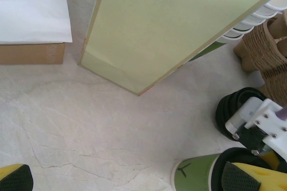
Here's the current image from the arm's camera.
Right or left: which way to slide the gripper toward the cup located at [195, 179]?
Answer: Right.
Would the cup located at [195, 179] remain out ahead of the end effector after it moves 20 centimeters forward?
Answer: no
